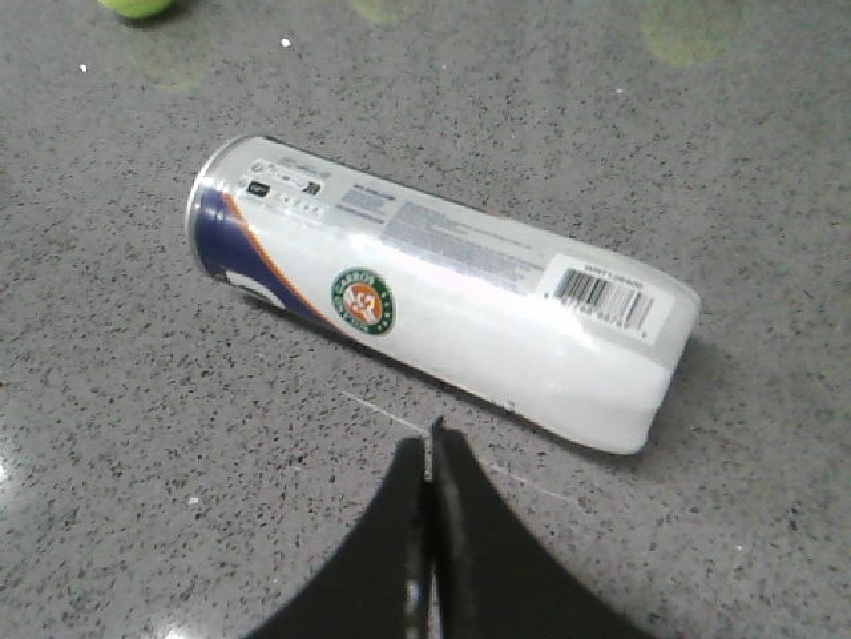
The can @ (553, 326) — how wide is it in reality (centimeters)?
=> ~6.8 cm
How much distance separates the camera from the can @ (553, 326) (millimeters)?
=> ~231 mm
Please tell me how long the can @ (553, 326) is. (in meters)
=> ~0.209 m
